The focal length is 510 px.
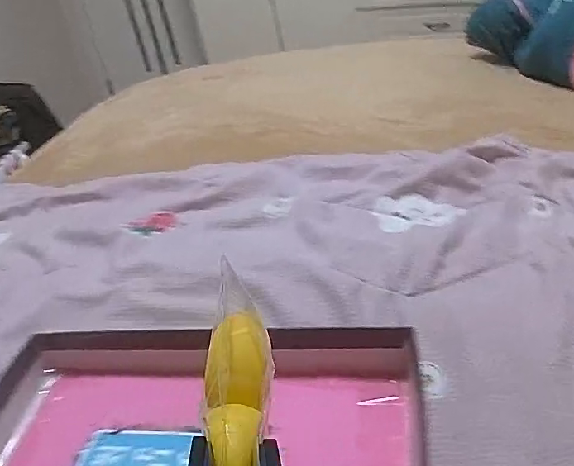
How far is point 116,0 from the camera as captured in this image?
2.95 m

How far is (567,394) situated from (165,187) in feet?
1.77

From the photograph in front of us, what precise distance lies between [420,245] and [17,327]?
1.277ft

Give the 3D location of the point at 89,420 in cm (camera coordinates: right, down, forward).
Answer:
(-14.5, 13.5, 33.5)

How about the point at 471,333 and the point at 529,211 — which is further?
the point at 529,211

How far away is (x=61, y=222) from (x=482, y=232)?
51.3cm

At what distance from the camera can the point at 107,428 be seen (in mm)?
325

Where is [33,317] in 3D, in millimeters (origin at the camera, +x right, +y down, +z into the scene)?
(-246, 76, 446)

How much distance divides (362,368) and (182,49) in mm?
3152

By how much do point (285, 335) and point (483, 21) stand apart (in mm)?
1159

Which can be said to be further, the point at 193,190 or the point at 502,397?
the point at 193,190

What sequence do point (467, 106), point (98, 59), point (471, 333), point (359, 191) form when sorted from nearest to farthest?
1. point (471, 333)
2. point (359, 191)
3. point (467, 106)
4. point (98, 59)

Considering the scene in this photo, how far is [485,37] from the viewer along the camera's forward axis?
1189mm

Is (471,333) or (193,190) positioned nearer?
(471,333)

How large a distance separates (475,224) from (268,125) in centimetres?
51.3

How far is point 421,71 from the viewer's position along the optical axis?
1.15 metres

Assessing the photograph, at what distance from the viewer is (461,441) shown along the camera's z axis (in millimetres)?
274

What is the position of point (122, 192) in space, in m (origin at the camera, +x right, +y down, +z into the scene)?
(-0.224, -0.061, 0.676)

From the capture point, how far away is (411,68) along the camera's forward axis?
3.847ft

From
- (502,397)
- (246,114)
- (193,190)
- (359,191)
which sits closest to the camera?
(502,397)

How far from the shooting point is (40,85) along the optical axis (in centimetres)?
266.6

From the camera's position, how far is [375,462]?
0.28 metres

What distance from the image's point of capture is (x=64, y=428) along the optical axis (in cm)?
33.0
